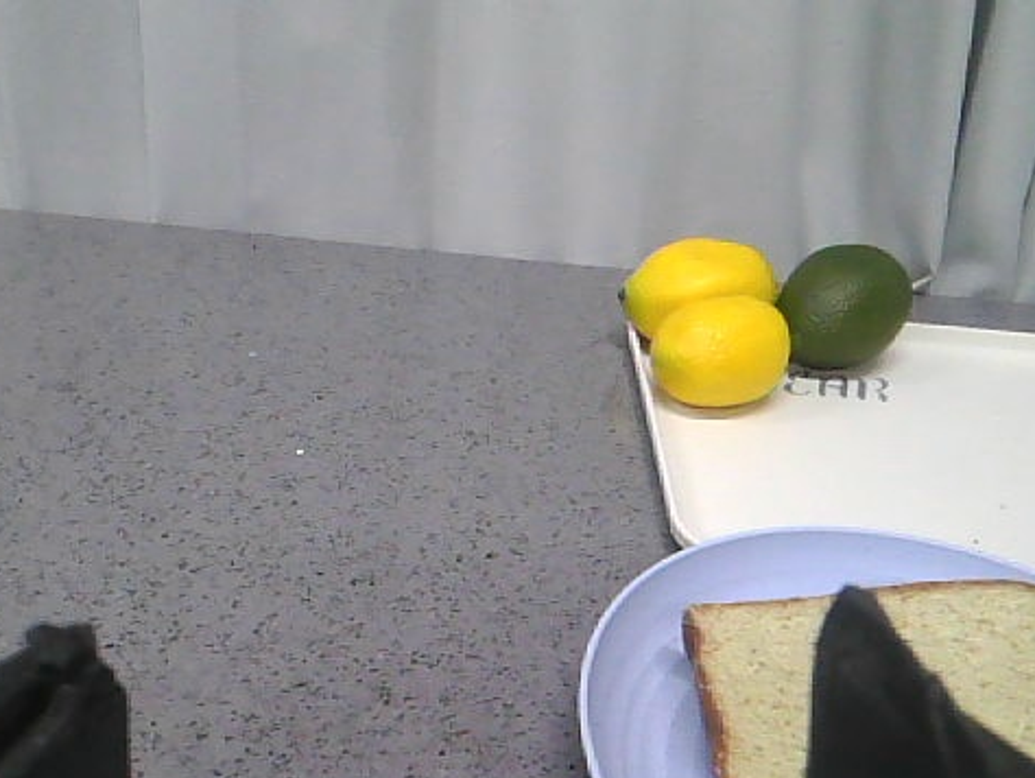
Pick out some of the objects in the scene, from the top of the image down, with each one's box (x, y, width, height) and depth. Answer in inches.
1. yellow lemon: [620, 238, 157, 101]; 22.6 in
2. yellow lemon: [651, 295, 139, 111]; 20.7 in

